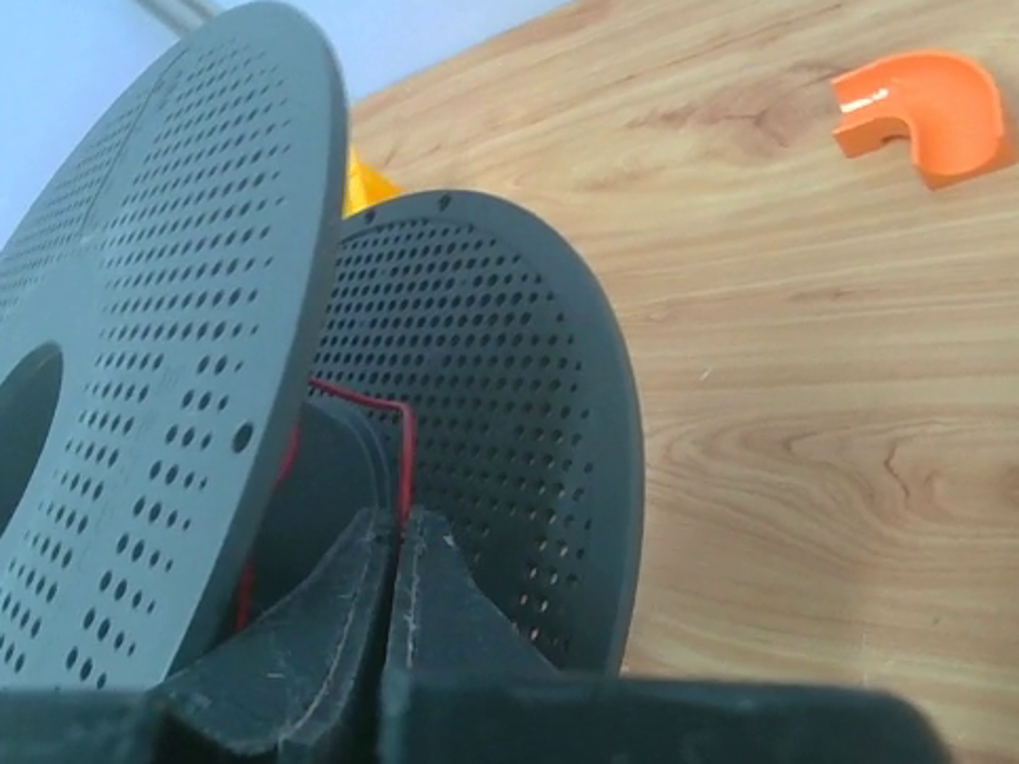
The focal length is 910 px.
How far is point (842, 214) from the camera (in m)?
0.389
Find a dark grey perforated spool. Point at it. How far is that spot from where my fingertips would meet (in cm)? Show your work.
Where the fingertips would meet: at (389, 533), depth ≈ 14.9 cm
Dark grey perforated spool: at (475, 332), depth ≈ 17.8 cm
Ahead = object depth - fingertip depth = 17.8 - 14.9 = 2.9 cm
Right of the fingertips ≈ 1.6 cm
Down from the fingertips ≈ -3.6 cm
Straight-line distance = √(ahead² + right² + down²) = √(2.9² + 1.6² + (-3.6)²) = 4.9 cm
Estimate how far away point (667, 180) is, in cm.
47.6
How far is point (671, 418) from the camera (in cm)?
41.0
